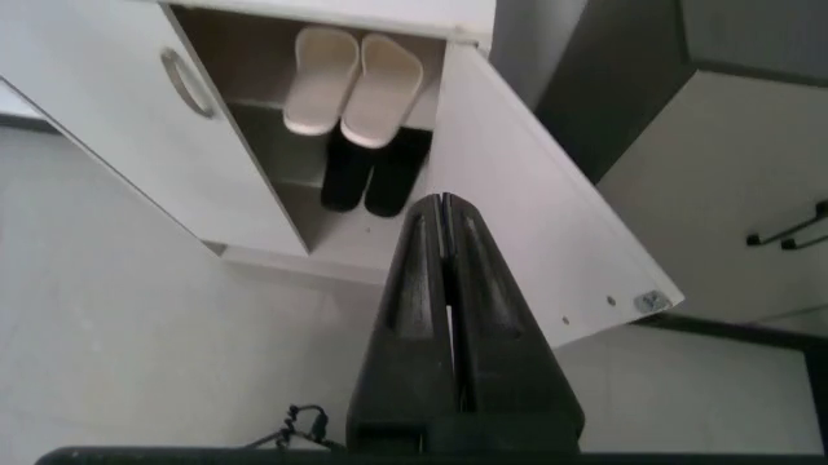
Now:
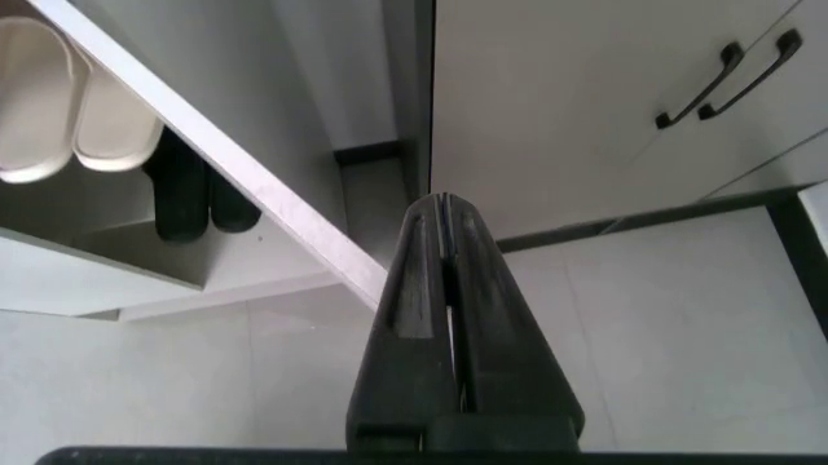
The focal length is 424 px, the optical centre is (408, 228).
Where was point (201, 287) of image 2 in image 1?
[309, 252]
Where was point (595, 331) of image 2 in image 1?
[619, 409]
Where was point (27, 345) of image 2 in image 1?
[143, 252]
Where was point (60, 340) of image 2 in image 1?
[169, 257]
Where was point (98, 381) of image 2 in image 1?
[188, 302]
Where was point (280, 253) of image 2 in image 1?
[382, 247]
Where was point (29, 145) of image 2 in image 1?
[311, 110]
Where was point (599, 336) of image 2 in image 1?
[621, 415]
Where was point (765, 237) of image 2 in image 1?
[796, 381]
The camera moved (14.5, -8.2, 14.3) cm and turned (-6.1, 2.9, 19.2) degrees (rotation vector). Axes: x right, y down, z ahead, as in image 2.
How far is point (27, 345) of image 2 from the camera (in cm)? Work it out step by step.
Match in image 1: (143, 252)
Lens distortion: small
With the camera's turn undone = (143, 252) rotated by (6.1, -2.9, -19.2) degrees = (132, 299)
Parallax in x = 132 - 27 = 105 px
Pixels from centre = 132 - 408 = -276 px
Depth = (focal length × move right - pixels from centre × move ahead) / parallax = (424 × 14.5 - (-276) × 14.3) / 105 = (6148 - (-3946.8)) / 105 = 10094.8 / 105 = 96.1 cm
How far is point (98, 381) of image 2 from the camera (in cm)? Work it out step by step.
Match in image 1: (188, 302)
Lens distortion: small
With the camera's turn undone = (188, 302) rotated by (6.1, -2.9, -19.2) degrees = (195, 330)
Parallax in x = 195 - 98 = 97 px
Pixels from centre = 195 - 408 = -213 px
Depth = (focal length × move right - pixels from centre × move ahead) / parallax = (424 × 14.5 - (-213) × 14.3) / 97 = (6148 - (-3045.9)) / 97 = 9193.9 / 97 = 94.8 cm
